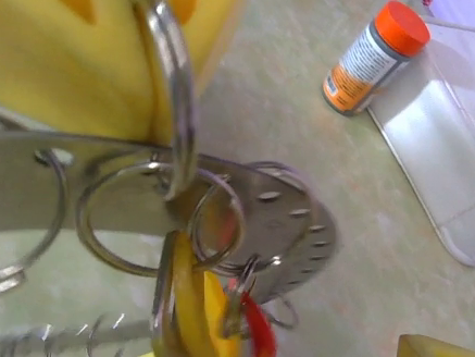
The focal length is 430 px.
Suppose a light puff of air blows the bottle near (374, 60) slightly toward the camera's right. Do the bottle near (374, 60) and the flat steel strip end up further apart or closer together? further apart
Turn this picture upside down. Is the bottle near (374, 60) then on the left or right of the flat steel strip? left
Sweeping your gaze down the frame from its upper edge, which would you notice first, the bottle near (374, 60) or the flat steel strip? the bottle
